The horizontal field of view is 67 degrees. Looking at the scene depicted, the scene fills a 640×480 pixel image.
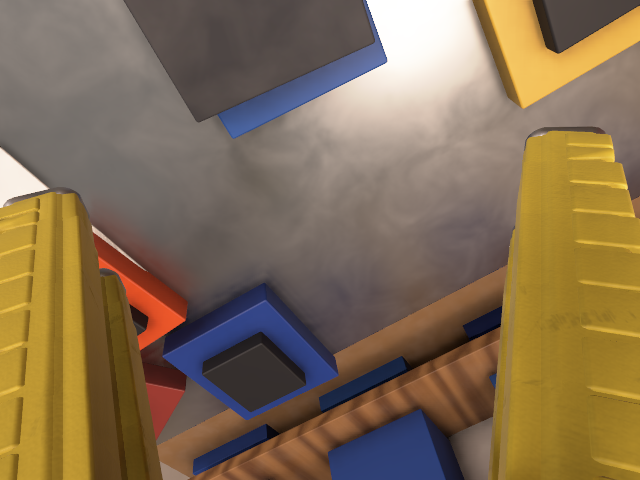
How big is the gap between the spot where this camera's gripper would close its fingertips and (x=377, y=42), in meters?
0.24

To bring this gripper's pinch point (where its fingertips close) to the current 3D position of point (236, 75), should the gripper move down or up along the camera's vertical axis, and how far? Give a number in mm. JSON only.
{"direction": "up", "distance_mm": 100}

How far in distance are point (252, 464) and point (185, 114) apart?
2.178 feet

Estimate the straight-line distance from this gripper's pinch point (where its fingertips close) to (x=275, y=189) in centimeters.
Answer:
29.2

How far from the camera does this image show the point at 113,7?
0.33 m

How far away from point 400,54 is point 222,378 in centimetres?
35.6

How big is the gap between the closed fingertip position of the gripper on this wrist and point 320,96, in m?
0.27

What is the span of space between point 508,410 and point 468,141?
0.40 m

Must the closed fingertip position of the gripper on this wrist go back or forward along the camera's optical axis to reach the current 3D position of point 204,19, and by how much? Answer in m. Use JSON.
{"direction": "forward", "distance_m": 0.143}

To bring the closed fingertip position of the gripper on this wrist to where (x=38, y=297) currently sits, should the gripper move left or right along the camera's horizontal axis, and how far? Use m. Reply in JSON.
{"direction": "left", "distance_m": 0.052}

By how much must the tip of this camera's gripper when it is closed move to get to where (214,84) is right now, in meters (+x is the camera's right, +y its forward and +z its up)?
(-0.064, 0.167, 0.095)

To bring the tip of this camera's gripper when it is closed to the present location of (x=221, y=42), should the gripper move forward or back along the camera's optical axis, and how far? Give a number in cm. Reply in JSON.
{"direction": "forward", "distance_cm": 15.2}

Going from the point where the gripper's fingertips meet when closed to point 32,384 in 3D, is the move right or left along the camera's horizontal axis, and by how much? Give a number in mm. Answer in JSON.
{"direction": "left", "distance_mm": 43}

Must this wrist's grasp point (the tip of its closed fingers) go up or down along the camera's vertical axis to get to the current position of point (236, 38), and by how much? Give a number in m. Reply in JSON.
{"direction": "up", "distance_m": 0.118}

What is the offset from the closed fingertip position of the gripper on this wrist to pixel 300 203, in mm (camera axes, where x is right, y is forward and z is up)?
(-14, 300, 28)

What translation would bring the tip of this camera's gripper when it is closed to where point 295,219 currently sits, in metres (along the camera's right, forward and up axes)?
(-0.019, 0.309, 0.013)

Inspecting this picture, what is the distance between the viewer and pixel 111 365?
0.12 metres

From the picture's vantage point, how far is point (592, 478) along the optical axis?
0.187 ft

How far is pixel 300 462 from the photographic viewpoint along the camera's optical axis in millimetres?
853

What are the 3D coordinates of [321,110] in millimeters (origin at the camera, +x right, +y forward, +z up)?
(1, 397, 106)
